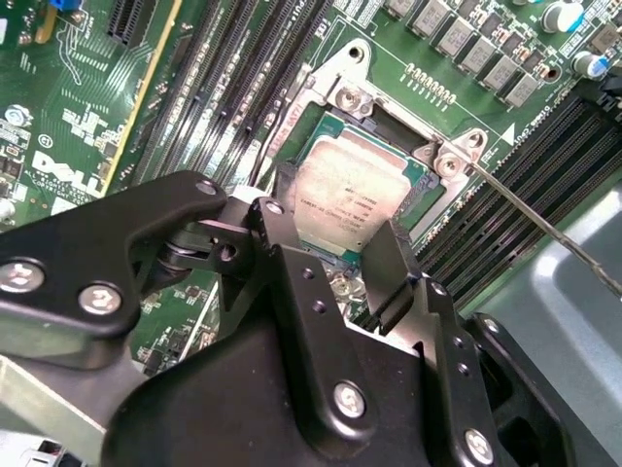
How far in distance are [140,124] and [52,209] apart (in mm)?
74

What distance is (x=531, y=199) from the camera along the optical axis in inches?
6.19

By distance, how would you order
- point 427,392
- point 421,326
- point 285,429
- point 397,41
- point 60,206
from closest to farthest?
1. point 285,429
2. point 427,392
3. point 421,326
4. point 397,41
5. point 60,206

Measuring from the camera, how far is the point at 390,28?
0.413 ft

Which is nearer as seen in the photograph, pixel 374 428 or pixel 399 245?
pixel 374 428

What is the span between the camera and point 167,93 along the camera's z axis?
131mm

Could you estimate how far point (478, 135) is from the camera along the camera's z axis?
145mm

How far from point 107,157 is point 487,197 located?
0.15m

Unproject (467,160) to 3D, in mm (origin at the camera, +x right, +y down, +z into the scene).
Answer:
(60, -26, 144)

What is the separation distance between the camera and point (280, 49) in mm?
128

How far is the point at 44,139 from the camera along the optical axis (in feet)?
0.47

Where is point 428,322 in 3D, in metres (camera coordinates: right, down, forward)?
(0.032, 0.025, 0.105)

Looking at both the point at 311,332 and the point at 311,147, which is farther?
the point at 311,147

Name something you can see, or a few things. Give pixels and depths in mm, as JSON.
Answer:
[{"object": "cpu", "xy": [341, 195], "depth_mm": 149}]

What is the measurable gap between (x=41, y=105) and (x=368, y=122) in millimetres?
119

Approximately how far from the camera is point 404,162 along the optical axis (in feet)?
0.47

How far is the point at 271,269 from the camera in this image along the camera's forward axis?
0.305 feet

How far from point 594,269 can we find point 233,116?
4.69 inches
